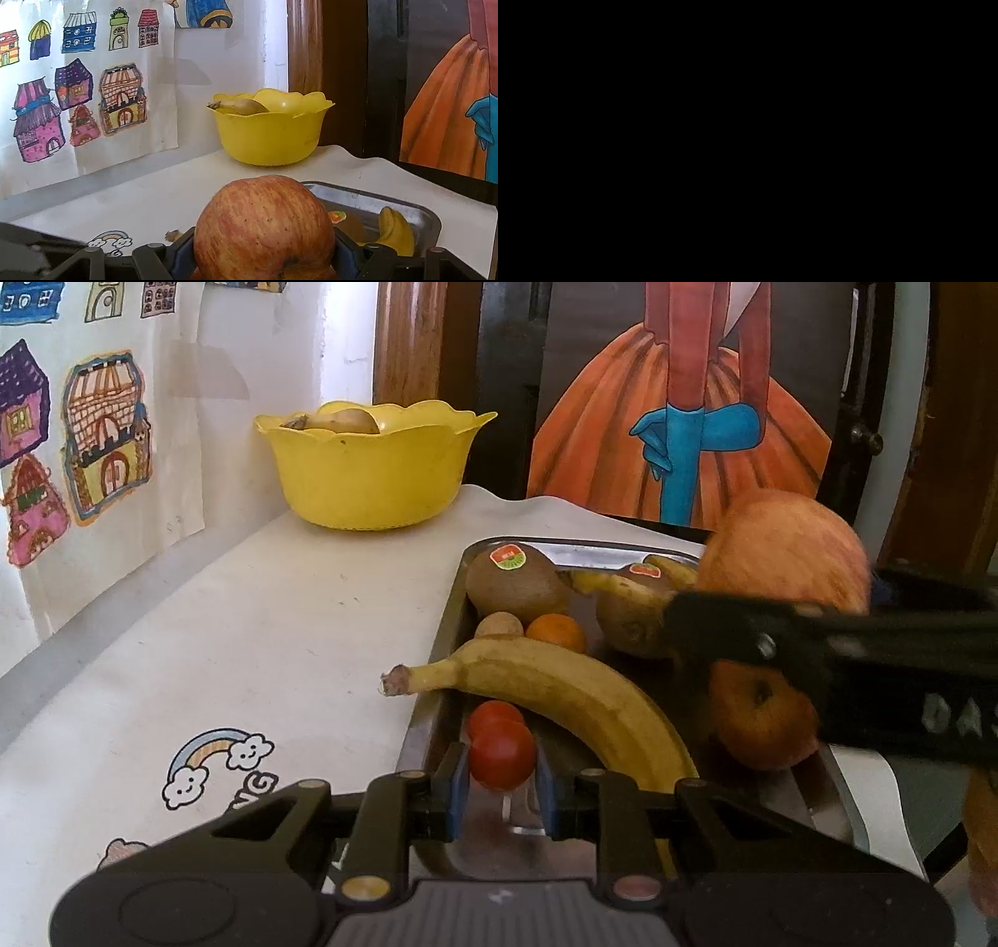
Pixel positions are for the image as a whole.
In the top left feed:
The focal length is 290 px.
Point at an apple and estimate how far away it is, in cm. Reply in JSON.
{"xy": [264, 240], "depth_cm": 9.8}
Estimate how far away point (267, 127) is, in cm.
40.7
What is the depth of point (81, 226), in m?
0.312
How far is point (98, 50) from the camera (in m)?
0.351
